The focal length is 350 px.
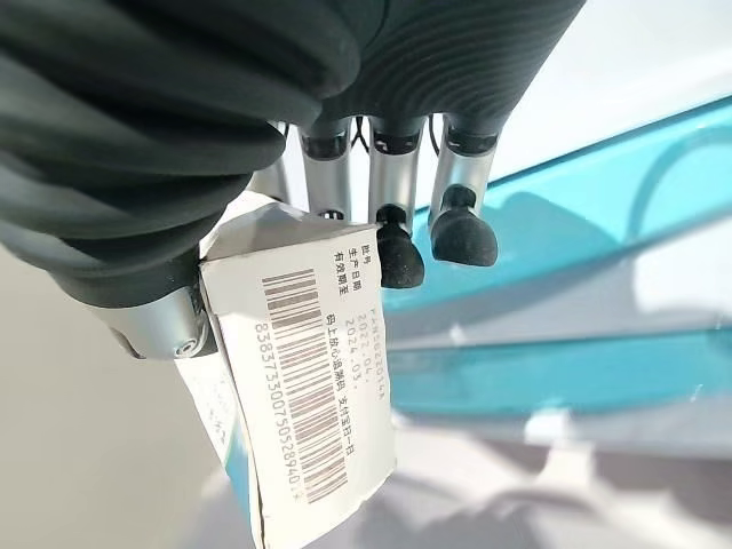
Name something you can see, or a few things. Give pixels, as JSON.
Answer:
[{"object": "box", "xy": [297, 399]}]

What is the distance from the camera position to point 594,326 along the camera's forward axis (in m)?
0.170

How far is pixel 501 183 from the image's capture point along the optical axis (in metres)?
0.159

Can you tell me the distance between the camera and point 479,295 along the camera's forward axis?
7.70 inches

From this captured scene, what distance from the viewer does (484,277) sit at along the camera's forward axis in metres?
0.188
